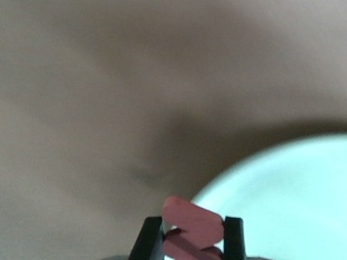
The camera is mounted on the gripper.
Question: How distant is pixel (208, 91) from pixel (301, 95)?
1. 2.1 centimetres 2. 5.0 centimetres 3. 1.4 centimetres 4. 3.3 centimetres
Answer: 2

Question: Estimate the distance between the camera and pixel (132, 217).
1. 24.4 centimetres 2. 41.2 centimetres 3. 69.4 centimetres
Answer: 1

Question: Let me know whether pixel (334, 151) is farther from the camera than 10 centimetres.
1. No 2. Yes
Answer: 2

Question: What is the depth value of pixel (301, 95)?
1. 20.3 centimetres 2. 11.7 centimetres
Answer: 1

Question: Between pixel (126, 65) and pixel (132, 217), what's the distance?
1. 9.3 centimetres 2. 4.5 centimetres 3. 3.1 centimetres 4. 6.4 centimetres
Answer: 1

Question: Pixel (208, 91) — depth?
1. 82.1 centimetres 2. 20.8 centimetres 3. 41.3 centimetres 4. 10.5 centimetres
Answer: 2

Question: Compute the depth of pixel (283, 111) in camera coordinates.
1. 29.4 centimetres 2. 14.7 centimetres 3. 20.7 centimetres 4. 10.4 centimetres
Answer: 3

